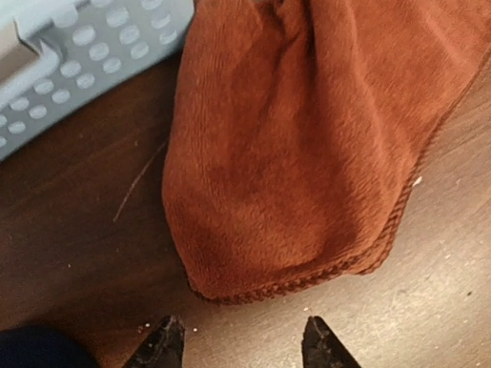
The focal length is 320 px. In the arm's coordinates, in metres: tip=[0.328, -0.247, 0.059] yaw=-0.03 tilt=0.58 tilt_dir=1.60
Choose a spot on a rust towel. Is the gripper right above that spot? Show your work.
Rust towel: at (317, 91)
Spot straight below the gripper: (244, 303)
Error right in the image ~ 0.033 m
Error up in the image ~ 0.093 m
Image right, in the arm's axes = (cos(yaw), sin(yaw)) = (cos(-0.03), sin(-0.03)) = (1.000, -0.030)
Image up, in the arm's axes = (-sin(yaw), cos(yaw)) = (0.030, 1.000)
Move = error right * image right + error up * image up = 0.033 * (1.000, -0.030) + 0.093 * (0.030, 1.000) = (0.036, 0.092) m
Target = tip + move = (0.328, -0.247) + (0.036, 0.092) = (0.364, -0.155) m
Length of the move = sqrt(0.036**2 + 0.092**2) = 0.099 m
Lined up (within 0.02 m)? 0.099 >= 0.02, so no
